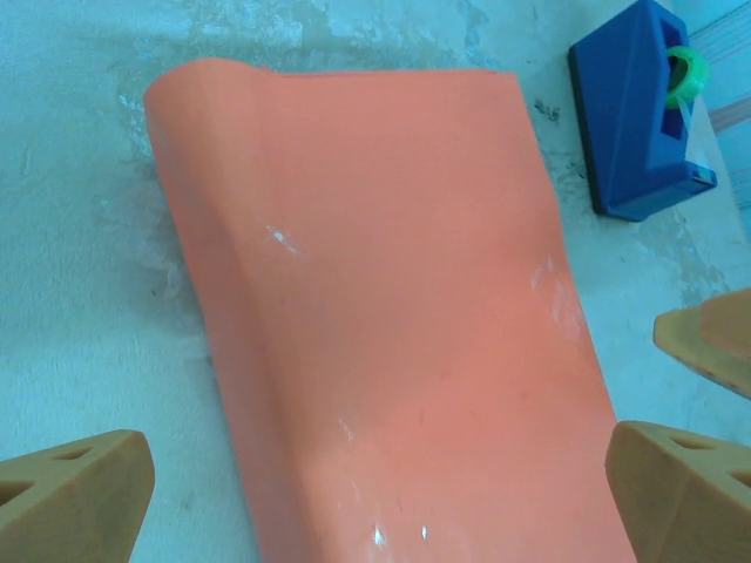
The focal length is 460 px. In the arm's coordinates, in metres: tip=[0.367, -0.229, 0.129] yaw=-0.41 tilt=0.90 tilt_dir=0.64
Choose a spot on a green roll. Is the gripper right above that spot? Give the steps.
Green roll: at (689, 67)
Where the gripper would land: (295, 437)
Error right in the image ≈ 0.286 m
Error up in the image ≈ 0.252 m
Image right, in the arm's axes = (cos(yaw), sin(yaw)) = (cos(-0.41), sin(-0.41)) = (0.917, -0.399)
Image up, in the arm's axes = (-sin(yaw), cos(yaw)) = (0.399, 0.917)
Move = error right * image right + error up * image up = 0.286 * (0.917, -0.399) + 0.252 * (0.399, 0.917) = (0.363, 0.117) m
Goal = tip + move = (0.367, -0.229) + (0.363, 0.117) = (0.730, -0.112) m
Length of the move = sqrt(0.363^2 + 0.117^2) = 0.381 m
Lined up (within 0.02 m)? 0.381 >= 0.02, so no
